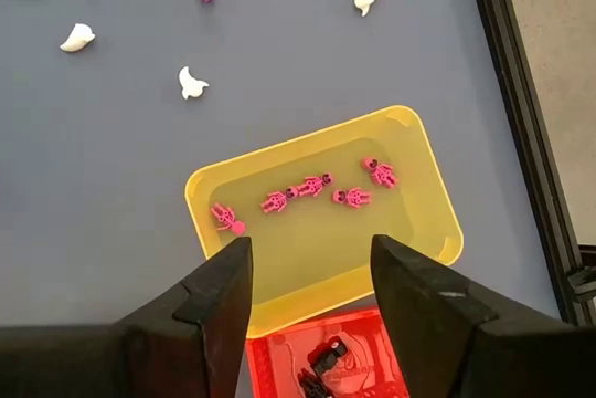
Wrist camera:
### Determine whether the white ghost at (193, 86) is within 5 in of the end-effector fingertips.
No.

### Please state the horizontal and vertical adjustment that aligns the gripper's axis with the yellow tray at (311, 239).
Right: 0.8 in, down: 3.6 in.

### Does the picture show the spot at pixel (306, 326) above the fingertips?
No.

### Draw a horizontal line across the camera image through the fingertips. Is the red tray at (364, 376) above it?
No.

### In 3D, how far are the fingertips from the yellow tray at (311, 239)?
8.5 in.

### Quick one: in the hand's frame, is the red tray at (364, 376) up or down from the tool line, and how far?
Down: 8.0 in.

